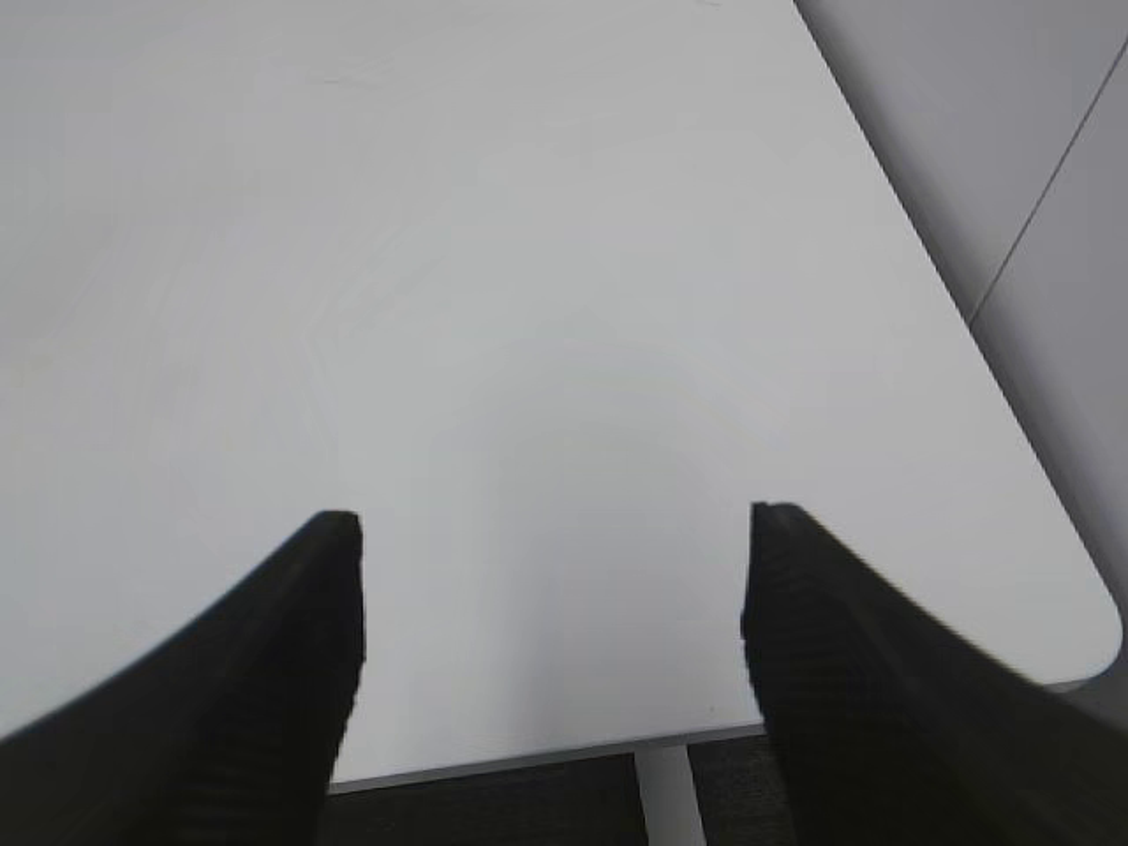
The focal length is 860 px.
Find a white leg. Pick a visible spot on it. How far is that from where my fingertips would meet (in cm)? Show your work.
Where the fingertips would meet: pixel (559, 572), depth ~ 12.1 cm
White leg: pixel (667, 794), depth ~ 88.6 cm
Forward = object depth - fingertip depth = 88.6 - 12.1 = 76.5 cm
Right of the fingertips ~ 10.2 cm
Down from the fingertips ~ 38.5 cm
Total distance = sqrt(forward**2 + right**2 + down**2) = sqrt(76.5**2 + 10.2**2 + 38.5**2) = 86.2 cm
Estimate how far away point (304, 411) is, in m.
0.410
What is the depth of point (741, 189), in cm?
49.4
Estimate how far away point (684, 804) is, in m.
0.882
